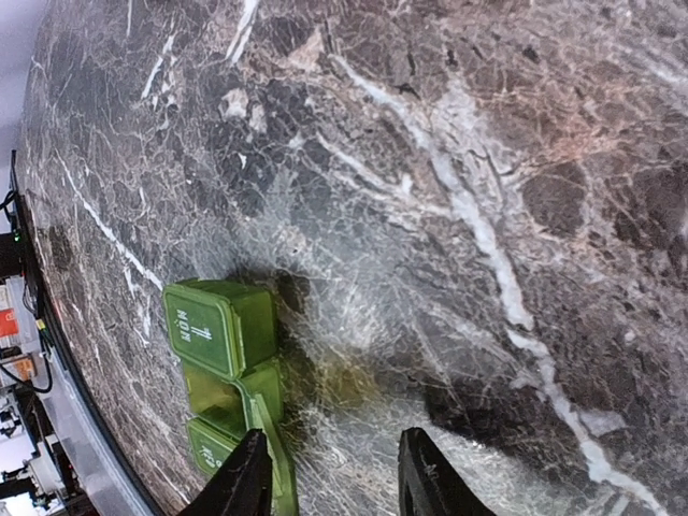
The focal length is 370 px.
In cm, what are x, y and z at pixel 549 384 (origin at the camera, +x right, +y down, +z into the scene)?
(5.6, 3.2, 8.0)

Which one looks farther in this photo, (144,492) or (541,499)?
(144,492)

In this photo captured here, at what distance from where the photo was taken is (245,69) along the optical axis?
4.74 inches

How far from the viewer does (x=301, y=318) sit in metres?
0.12

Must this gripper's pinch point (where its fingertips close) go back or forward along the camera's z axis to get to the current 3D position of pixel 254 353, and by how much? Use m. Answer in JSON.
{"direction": "forward", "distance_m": 0.022}

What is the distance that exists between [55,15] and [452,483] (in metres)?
0.52

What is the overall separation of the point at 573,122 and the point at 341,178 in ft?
0.21

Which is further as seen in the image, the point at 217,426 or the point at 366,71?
the point at 217,426

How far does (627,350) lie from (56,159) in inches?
15.88

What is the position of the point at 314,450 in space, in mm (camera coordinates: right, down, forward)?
(-8, 75, 131)

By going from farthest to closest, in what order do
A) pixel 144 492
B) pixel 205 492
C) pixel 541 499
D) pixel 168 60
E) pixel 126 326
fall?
pixel 144 492 → pixel 126 326 → pixel 168 60 → pixel 541 499 → pixel 205 492

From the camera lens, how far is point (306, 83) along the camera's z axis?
0.351 feet

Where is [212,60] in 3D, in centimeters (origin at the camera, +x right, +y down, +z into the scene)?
(-5.0, -8.1, 13.0)

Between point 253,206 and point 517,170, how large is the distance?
0.286 ft

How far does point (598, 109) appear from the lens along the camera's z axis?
64 millimetres

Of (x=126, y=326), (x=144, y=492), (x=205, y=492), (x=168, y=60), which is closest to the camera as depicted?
(x=205, y=492)

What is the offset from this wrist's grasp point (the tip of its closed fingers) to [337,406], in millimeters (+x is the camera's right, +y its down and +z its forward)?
(1, -1, 27)

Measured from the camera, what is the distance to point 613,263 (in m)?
0.07

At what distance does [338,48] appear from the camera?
0.325 feet

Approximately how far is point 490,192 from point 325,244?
5.2cm

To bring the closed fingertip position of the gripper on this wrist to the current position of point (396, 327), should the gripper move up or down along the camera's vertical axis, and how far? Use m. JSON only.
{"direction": "up", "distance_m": 0.032}

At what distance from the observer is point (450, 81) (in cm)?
8.3

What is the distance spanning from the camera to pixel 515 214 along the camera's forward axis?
80mm

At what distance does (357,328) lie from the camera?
111 mm

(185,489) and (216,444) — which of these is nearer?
(216,444)

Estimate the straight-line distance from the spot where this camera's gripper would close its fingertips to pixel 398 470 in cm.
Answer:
3.4

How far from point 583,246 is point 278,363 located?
0.350 ft
